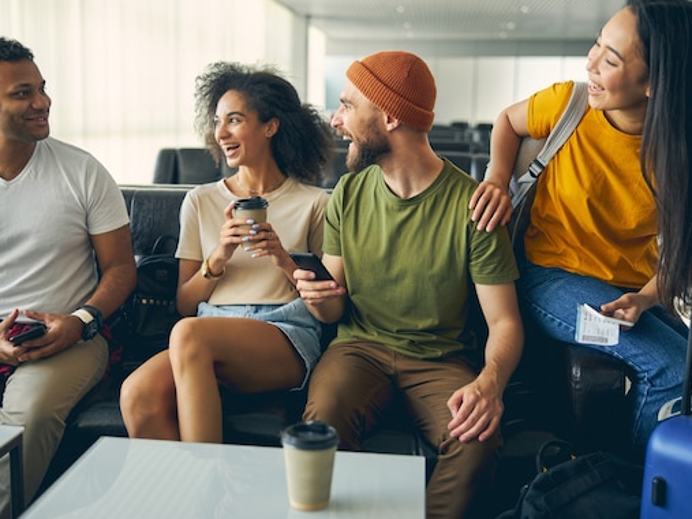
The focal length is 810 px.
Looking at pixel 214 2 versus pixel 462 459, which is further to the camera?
pixel 214 2

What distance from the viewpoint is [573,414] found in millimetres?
1767

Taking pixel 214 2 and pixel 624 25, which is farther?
pixel 214 2

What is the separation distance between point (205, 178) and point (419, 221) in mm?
2261

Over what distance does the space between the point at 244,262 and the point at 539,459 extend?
880 mm

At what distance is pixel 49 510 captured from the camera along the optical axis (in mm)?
1207

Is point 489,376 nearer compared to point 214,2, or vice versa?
point 489,376

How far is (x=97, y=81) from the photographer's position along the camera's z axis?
6245 millimetres

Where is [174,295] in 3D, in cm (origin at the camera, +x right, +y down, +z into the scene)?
(-48, 10, 227)

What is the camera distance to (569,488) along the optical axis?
151 centimetres

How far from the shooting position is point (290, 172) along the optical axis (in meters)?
2.26

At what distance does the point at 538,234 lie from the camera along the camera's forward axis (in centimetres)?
205

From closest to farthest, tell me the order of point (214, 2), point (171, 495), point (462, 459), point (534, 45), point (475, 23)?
point (171, 495) → point (462, 459) → point (214, 2) → point (475, 23) → point (534, 45)

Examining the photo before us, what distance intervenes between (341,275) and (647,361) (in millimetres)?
717

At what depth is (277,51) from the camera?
515 inches

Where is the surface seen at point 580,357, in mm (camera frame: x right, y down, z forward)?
(514, 214, 1796)

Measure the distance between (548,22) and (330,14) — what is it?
4048 millimetres

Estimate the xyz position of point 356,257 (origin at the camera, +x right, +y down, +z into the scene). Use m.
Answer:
(0.03, 0.00, 1.94)

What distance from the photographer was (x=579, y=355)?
180 cm

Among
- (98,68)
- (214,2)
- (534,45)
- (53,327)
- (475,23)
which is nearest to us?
(53,327)

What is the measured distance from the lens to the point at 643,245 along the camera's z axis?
78.6 inches

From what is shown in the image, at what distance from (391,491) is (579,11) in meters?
13.5

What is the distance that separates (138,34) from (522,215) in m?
5.85
